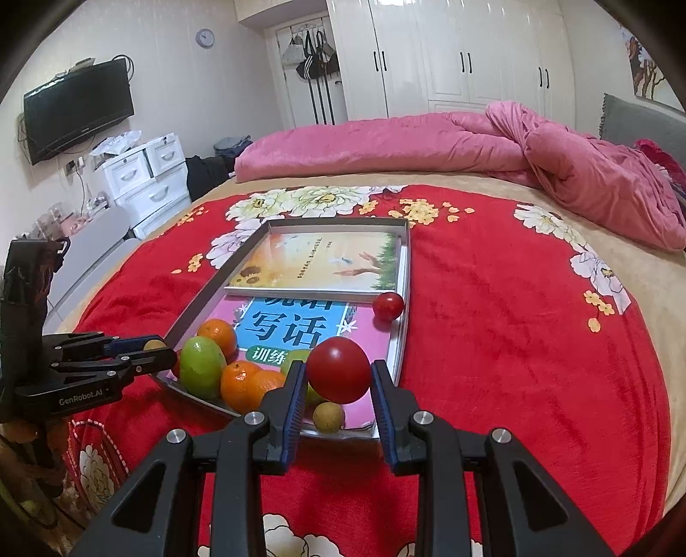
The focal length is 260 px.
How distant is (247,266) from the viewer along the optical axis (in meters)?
0.34

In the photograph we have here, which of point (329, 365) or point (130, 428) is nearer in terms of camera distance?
point (329, 365)

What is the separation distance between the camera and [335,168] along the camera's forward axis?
2.194 ft

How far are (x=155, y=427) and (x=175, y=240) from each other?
1.368 ft

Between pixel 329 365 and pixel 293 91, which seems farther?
pixel 293 91

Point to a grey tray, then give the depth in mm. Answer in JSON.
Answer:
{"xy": [194, 305], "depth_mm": 268}

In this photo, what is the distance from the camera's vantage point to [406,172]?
0.64 m

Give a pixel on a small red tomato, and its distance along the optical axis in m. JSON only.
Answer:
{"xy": [387, 305], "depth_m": 0.237}

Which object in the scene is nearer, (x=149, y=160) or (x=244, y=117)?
(x=149, y=160)

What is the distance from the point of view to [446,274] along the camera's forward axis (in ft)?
0.94

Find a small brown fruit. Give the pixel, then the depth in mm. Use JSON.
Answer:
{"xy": [328, 417], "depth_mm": 163}

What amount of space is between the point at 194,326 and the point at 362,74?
268.0cm

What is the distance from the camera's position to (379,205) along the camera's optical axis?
0.44m

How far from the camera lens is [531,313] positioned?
0.708ft

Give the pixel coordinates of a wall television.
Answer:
[77,109]

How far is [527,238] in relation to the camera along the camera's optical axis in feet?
0.99

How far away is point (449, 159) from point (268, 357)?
2.149ft

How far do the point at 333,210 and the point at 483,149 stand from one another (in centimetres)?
47.5

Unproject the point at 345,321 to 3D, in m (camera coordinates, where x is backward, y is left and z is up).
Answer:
(-0.256, -0.006, -0.021)

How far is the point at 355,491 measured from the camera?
0.460 feet

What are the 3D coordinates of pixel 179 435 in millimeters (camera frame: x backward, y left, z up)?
(-63, 50, -42)
